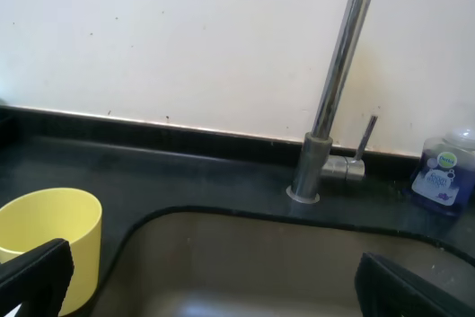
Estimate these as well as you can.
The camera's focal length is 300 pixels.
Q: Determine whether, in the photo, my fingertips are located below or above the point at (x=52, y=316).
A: Above
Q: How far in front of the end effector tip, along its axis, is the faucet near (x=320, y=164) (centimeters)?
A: Roughly 28.1 centimeters
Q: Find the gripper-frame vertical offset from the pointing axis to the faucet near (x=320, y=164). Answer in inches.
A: Down by 4.8 inches
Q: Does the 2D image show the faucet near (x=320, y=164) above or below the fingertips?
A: Above
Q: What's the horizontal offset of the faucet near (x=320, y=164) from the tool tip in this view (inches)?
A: Right by 5.5 inches
